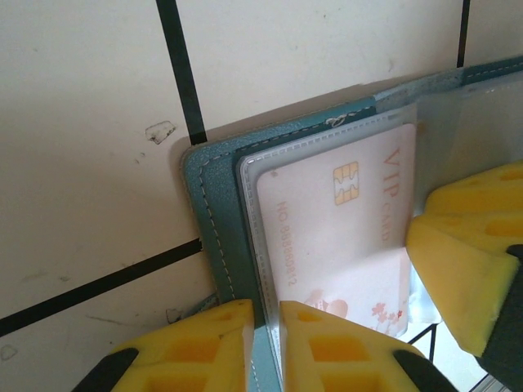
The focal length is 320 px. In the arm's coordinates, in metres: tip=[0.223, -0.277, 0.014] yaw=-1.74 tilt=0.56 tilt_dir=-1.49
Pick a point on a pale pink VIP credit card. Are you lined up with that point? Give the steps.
Pale pink VIP credit card: at (337, 206)
Spot straight below the gripper: (262, 312)
Gap right in the image ~ 0.023 m
Gap up in the image ~ 0.029 m
Image right, in the arm's axes = (cos(yaw), sin(yaw)) = (cos(-1.74), sin(-1.74)) = (-0.168, -0.986)
Image up, in the arm's axes = (-sin(yaw), cos(yaw)) = (0.986, -0.168)
Move = gap right * image right + gap up * image up = 0.023 * (-0.168, -0.986) + 0.029 * (0.986, -0.168) = (0.025, -0.028) m
Goal = tip + move = (0.223, -0.277) + (0.025, -0.028) = (0.248, -0.305) m
Distance to move = sqrt(0.025**2 + (-0.028)**2) = 0.038 m
Lined up (within 0.02 m)? 0.038 >= 0.02, so no
